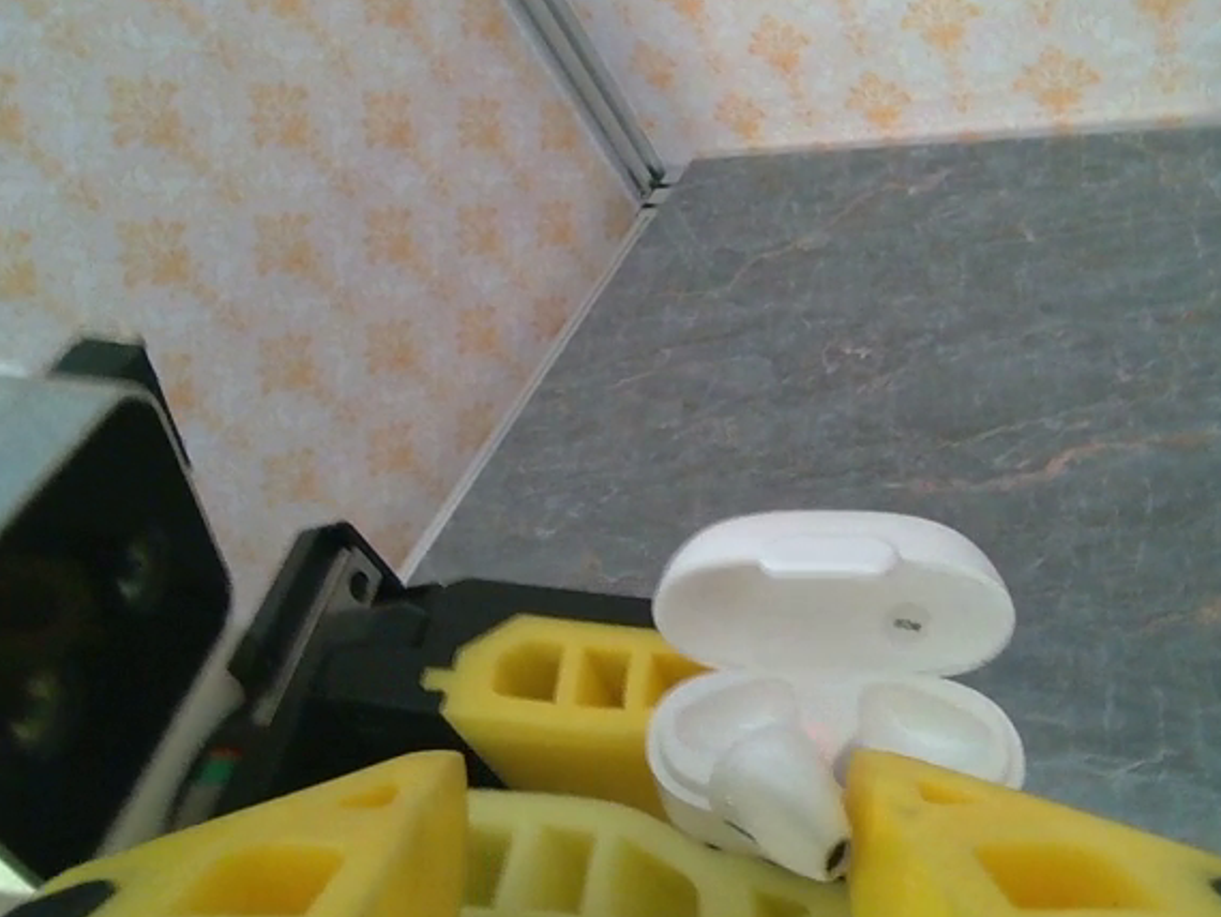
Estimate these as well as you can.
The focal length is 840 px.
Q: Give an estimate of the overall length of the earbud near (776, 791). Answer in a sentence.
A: It's about 1.7 cm long.
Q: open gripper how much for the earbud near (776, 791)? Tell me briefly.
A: About 1.2 cm, judging by the image.
